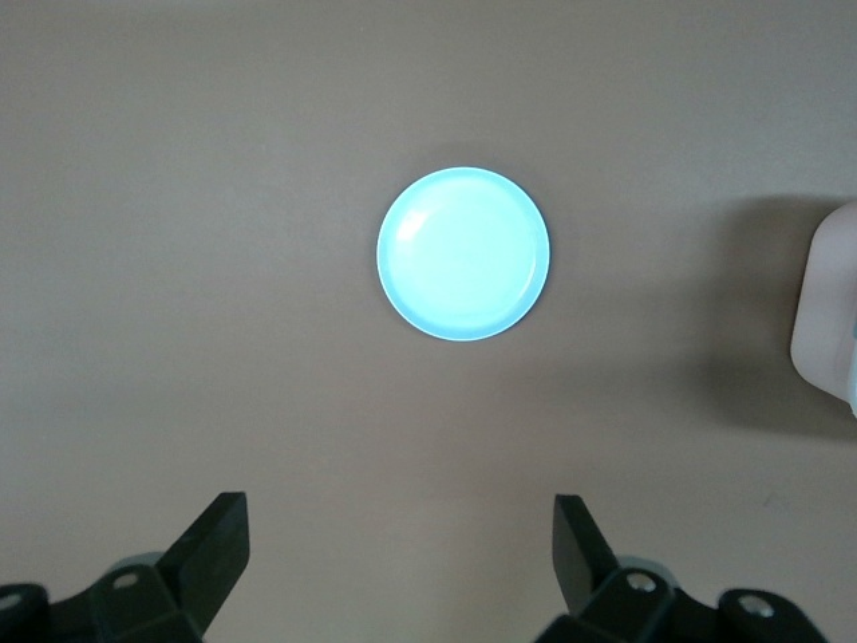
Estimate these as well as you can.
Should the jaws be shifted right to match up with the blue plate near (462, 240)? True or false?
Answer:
True.
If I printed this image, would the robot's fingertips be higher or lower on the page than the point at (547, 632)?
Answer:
Higher.
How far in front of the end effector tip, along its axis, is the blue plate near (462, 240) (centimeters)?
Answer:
Around 41.3 centimeters.
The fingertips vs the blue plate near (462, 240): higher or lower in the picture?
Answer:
Lower.
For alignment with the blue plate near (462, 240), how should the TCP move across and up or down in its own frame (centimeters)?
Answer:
Right: 4.2 centimeters / up: 12.1 centimeters.
